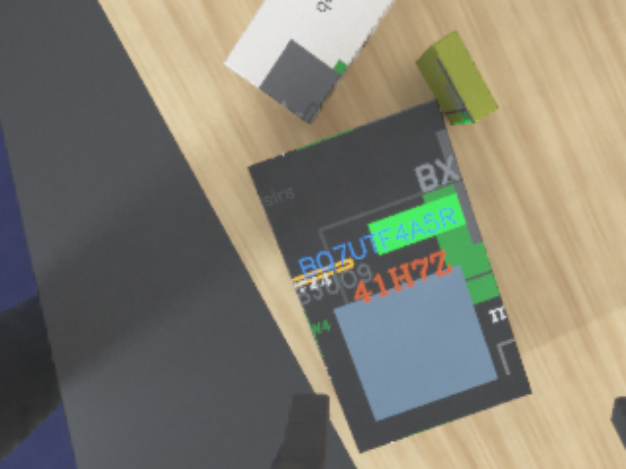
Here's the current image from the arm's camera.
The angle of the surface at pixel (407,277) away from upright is 90 deg.
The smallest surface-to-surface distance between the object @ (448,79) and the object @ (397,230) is 0.6 centimeters.
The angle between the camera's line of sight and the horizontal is 80 deg.
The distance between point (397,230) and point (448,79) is 7.2 centimeters.
